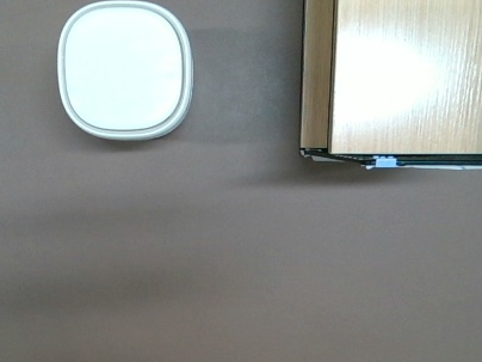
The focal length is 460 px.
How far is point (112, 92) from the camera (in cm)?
45.9
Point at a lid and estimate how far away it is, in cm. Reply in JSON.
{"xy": [125, 67], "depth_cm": 45.4}
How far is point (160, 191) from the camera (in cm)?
60.0
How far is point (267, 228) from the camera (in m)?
0.607
